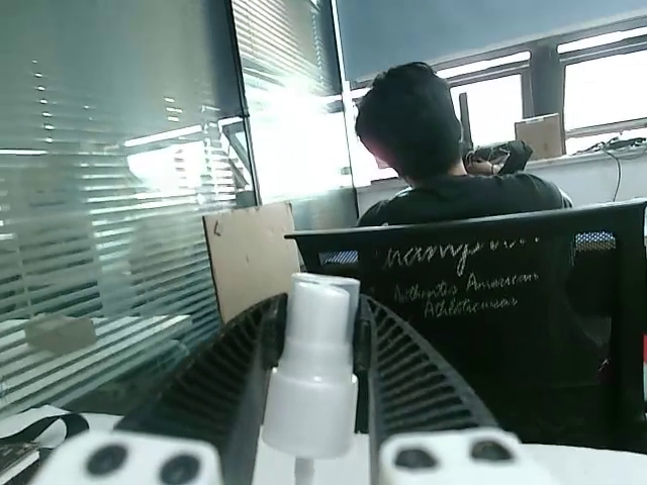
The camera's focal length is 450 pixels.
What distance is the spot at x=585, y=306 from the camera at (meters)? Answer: 0.62
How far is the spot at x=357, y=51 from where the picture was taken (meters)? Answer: 2.26
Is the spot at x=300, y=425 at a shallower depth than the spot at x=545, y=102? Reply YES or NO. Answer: YES
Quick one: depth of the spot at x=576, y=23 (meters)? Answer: 1.98
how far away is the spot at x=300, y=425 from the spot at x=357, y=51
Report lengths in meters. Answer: 2.36
